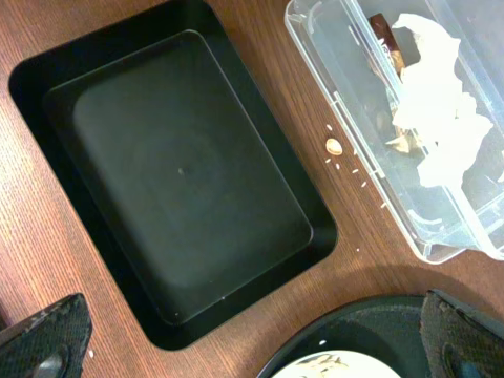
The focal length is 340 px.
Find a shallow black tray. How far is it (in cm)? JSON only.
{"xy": [202, 210], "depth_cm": 32.9}
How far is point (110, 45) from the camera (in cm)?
31.4
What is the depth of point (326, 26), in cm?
37.4
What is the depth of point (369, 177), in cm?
36.9
